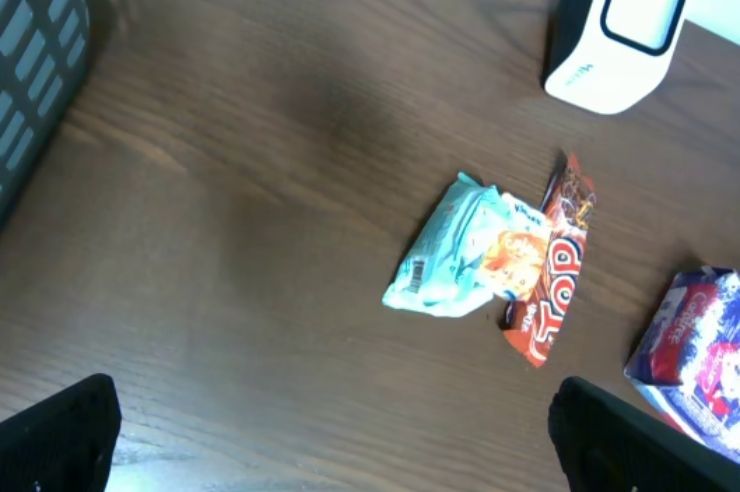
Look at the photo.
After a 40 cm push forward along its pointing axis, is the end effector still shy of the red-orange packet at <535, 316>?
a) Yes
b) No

b

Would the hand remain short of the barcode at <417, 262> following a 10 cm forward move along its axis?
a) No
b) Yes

b

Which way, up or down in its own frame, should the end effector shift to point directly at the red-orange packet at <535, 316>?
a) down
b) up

a

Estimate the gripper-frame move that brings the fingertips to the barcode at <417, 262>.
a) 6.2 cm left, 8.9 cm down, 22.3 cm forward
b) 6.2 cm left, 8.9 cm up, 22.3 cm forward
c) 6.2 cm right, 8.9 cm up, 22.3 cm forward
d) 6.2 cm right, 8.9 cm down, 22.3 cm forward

d

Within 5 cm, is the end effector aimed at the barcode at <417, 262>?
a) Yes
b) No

b

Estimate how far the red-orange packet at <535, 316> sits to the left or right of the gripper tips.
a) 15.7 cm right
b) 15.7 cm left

a

